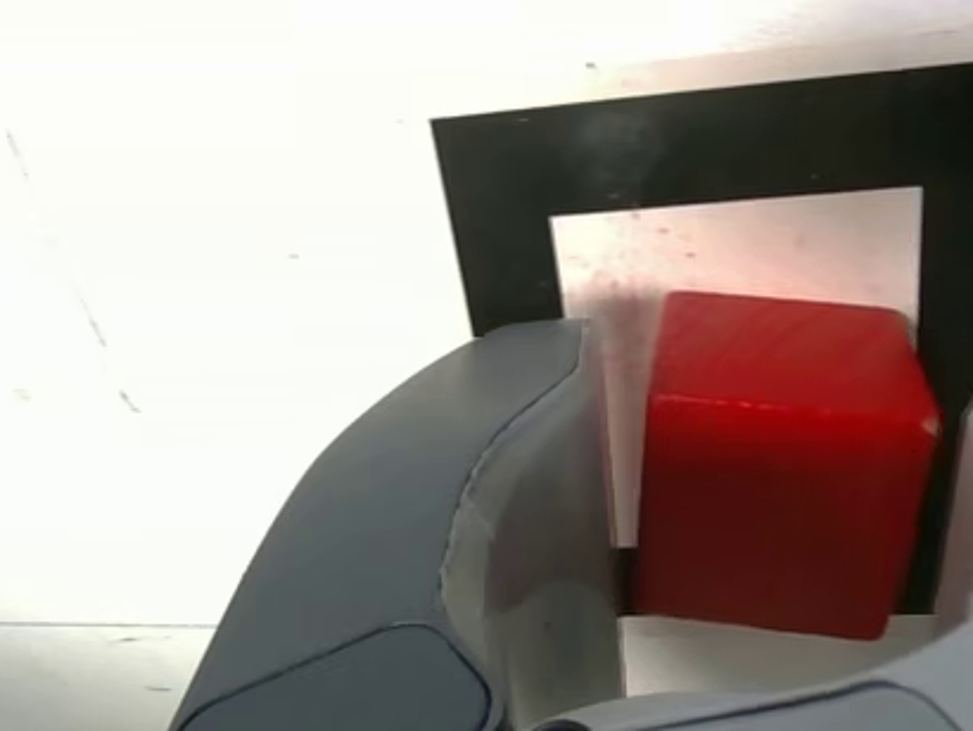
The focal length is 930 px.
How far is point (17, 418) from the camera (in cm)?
19.9
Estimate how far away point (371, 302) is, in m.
0.17
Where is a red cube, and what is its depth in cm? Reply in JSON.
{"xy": [791, 411], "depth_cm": 12.5}
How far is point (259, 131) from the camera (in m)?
0.16
